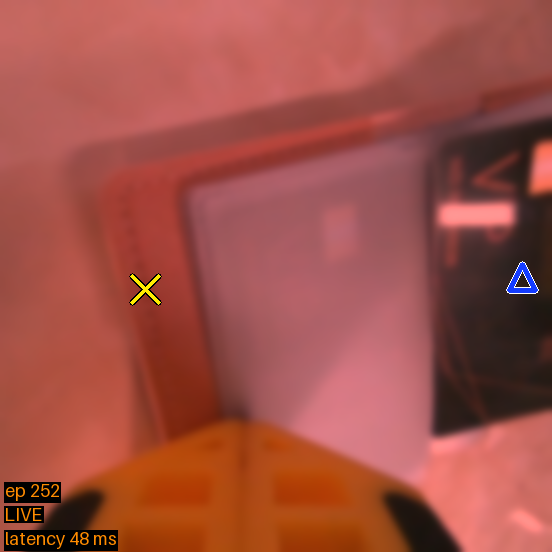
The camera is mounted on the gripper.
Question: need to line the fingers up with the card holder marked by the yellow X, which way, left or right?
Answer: Left

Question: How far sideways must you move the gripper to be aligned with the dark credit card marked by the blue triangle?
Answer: 65 millimeters right

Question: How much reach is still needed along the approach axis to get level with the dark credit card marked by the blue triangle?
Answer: 25 millimeters

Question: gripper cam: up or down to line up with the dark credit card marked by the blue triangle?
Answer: Up

